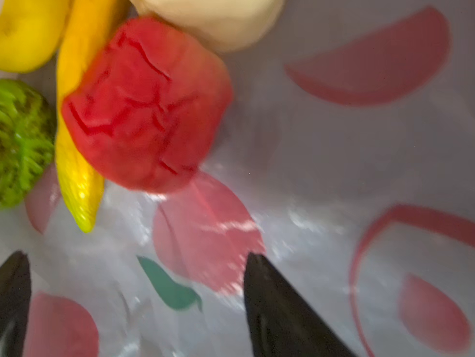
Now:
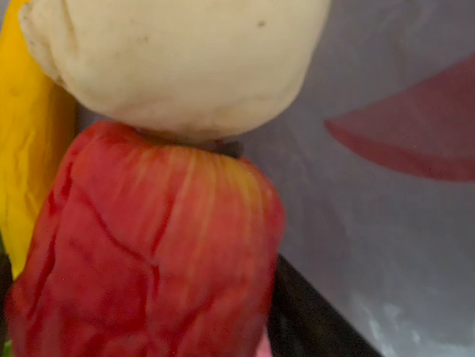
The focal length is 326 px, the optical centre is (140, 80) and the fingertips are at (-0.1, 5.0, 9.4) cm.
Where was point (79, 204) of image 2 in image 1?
[130, 46]
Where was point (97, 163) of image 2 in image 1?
[145, 26]
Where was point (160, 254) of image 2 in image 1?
[173, 72]
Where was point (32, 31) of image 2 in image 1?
out of view
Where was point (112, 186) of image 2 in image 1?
[153, 38]
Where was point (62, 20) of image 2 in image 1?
out of view
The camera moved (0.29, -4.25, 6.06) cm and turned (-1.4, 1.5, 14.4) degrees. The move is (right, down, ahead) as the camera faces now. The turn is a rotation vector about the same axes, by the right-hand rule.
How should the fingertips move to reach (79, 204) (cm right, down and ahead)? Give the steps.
Match in image 1: (130, 46)
Lens distortion: small
Corrected for the turn = (130, 46) rotated by (1.4, -1.5, -14.4) degrees = (112, 43)
Parallax in y = 43 - 204 = -161 px
Pixels from centre = 43 - 80 = -37 px
Depth = (focal length × move down - pixels from centre × move ahead) / parallax = (326 × (-4.25) - (-37) × 6.06) / (-161) = (-1385.5 - (-224.22)) / (-161) = -1161.28 / (-161) = 7.2 cm
Right of the camera ≈ -1.3 cm
Down from the camera ≈ 2.6 cm
From the fingertips = (right, down, depth) - fingertips = (-1.3, 2.6, 7.2) - (-0.1, 5.0, 9.4) = (-1.2, -2.4, -2.2) cm
Is that point where the fingertips would close? no
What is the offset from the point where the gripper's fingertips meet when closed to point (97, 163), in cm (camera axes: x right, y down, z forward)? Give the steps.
Match in image 1: (145, 26)
Lens distortion: small
Corrected for the turn = (145, 26) rotated by (1.4, -1.5, -14.4) degrees = (122, 19)
Parallax in y = 19 - 163 = -144 px
Pixels from centre = 19 - 80 = -61 px
Depth = (focal length × move down - pixels from centre × move ahead) / parallax = (326 × (-4.25) - (-61) × 6.06) / (-144) = (-1385.5 - (-369.66)) / (-144) = -1015.84 / (-144) = 7.1 cm
Right of the camera = (x - centre x) × depth / focal length = (97 - 140) × 7.1 / 326 = -0.9 cm
Down from the camera = (y - centre y) × depth / focal length = (163 - 80) × 7.1 / 326 = 1.8 cm
From the fingertips = (right, down, depth) - fingertips = (-0.9, 1.8, 7.1) - (-0.1, 5.0, 9.4) = (-0.8, -3.2, -2.3) cm
Is that point where the fingertips would close? no
